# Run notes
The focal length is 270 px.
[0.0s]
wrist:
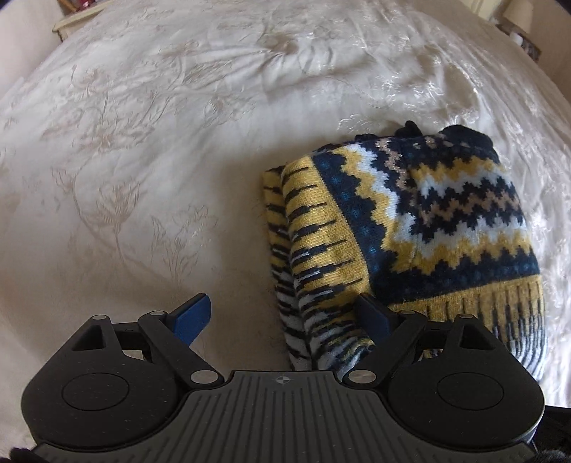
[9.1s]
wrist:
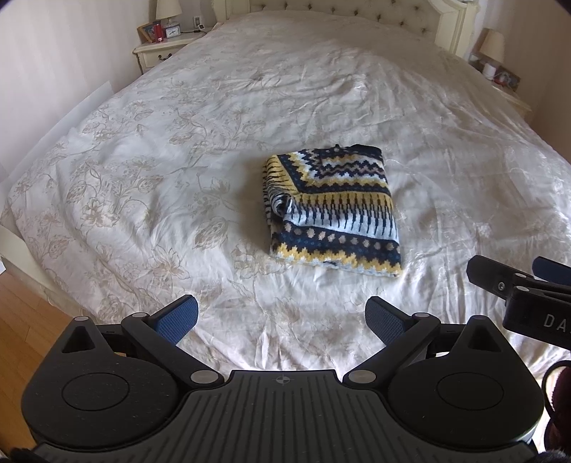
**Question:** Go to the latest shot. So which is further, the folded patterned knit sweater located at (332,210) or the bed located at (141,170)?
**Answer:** the bed

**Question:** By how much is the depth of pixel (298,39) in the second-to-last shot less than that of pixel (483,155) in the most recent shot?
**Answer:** 11.5 inches

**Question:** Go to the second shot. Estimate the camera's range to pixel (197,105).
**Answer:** 25.0 inches

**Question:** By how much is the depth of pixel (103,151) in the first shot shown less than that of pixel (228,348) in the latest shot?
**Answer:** 5.1 inches

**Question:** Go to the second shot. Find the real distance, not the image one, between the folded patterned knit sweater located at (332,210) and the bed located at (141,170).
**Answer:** 15.1 inches

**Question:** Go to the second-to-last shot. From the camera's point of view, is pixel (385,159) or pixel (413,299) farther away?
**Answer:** pixel (385,159)

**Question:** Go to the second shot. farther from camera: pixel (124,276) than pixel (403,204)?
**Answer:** no

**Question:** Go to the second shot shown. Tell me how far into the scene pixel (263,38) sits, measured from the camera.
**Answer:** 38.8 inches

